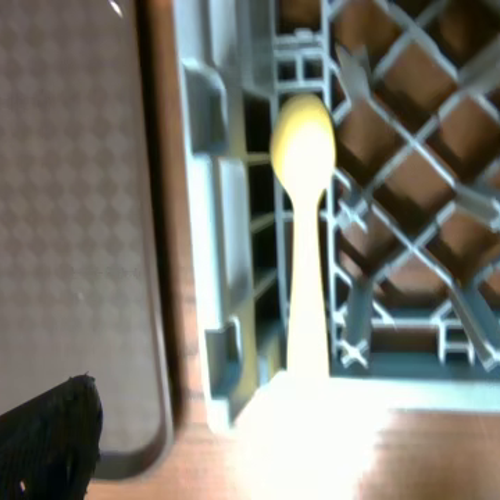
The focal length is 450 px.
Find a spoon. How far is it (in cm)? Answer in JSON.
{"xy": [304, 147], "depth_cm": 22.7}
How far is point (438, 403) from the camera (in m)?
0.241
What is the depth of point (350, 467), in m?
0.292
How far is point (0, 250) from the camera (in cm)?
29.1
